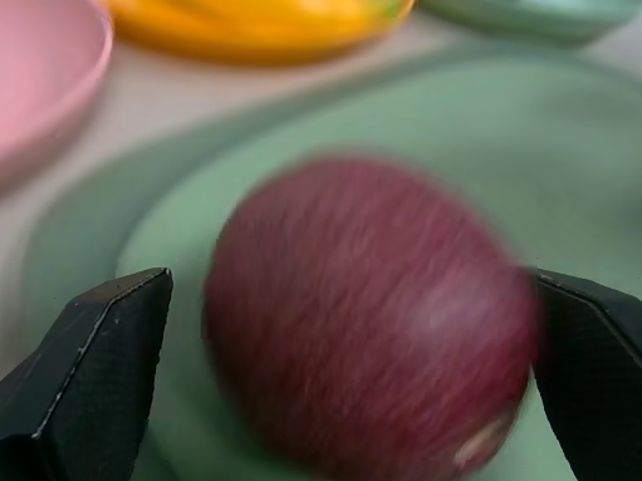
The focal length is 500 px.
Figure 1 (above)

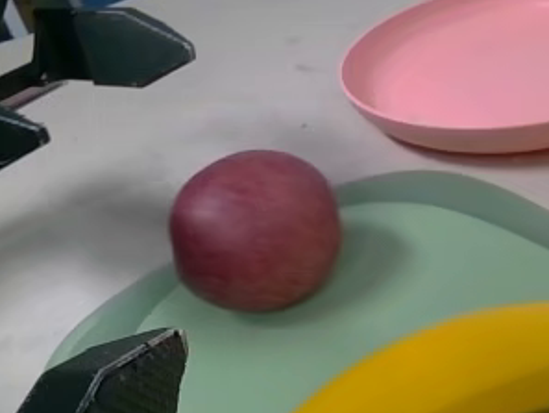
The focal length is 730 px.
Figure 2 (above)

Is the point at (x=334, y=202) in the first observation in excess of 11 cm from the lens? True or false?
false
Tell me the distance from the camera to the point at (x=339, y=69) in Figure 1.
24.0 cm
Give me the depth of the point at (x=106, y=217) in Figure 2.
39.0 cm
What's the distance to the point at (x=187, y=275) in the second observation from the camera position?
26.2 cm
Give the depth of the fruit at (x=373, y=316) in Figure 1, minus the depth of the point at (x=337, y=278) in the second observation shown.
-20.8 cm
